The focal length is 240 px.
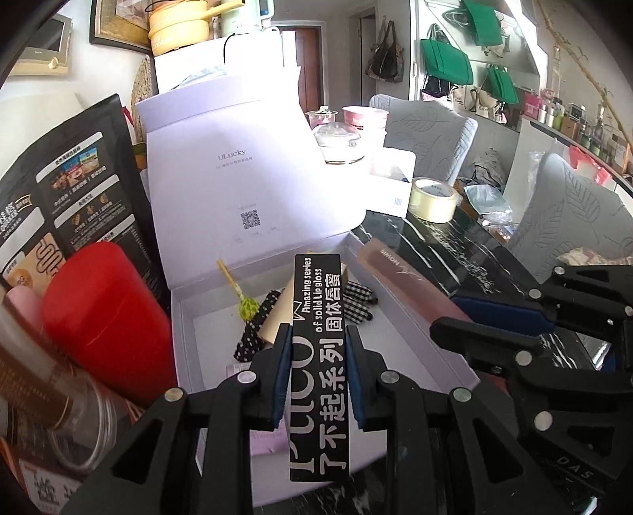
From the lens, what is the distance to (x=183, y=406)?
5.9 centimetres

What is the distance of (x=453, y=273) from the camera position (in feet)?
1.028

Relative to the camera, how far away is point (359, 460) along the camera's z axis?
15.8cm

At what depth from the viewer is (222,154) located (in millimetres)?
259

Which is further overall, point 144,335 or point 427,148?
point 427,148

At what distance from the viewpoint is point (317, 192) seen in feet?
0.931

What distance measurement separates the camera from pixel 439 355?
0.193m

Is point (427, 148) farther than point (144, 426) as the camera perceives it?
Yes

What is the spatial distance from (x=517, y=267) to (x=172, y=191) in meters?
0.534

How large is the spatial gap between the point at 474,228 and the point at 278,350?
46.0cm

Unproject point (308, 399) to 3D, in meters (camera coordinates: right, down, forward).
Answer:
(-0.003, 0.056, 0.092)

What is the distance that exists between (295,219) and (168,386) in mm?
224

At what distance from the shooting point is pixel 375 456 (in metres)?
0.159

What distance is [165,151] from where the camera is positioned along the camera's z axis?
0.788ft

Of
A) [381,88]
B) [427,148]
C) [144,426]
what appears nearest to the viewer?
[144,426]

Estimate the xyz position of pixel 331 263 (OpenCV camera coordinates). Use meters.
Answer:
(0.009, -0.003, 0.132)

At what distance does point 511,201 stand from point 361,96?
2.211 meters
